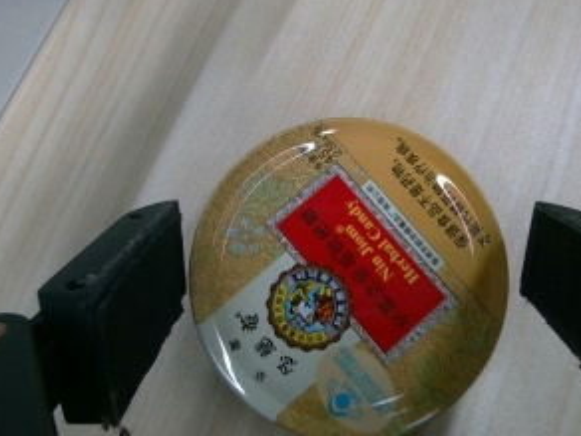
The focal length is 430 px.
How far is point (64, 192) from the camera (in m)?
0.12
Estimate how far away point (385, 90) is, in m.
0.13
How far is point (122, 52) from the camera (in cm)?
12.5
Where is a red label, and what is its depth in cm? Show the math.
Pixel: (335, 231)
Opposite edges: (307, 201), (415, 326)
Span in pixels = √((415 − 307)² + (326 − 201)²) = 165 px
True span ≈ 3.6 cm
Distance from the camera = focal length × true span / span in pixels = 430 × 3.6 / 165 = 9.4 cm
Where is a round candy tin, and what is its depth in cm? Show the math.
Pixel: (349, 259)
Opposite edges: (190, 276), (506, 276)
Span in pixels = 506 − 190 = 316 px
True span ≈ 7.0 cm
Distance from the camera = focal length × true span / span in pixels = 430 × 7.0 / 316 = 9.5 cm
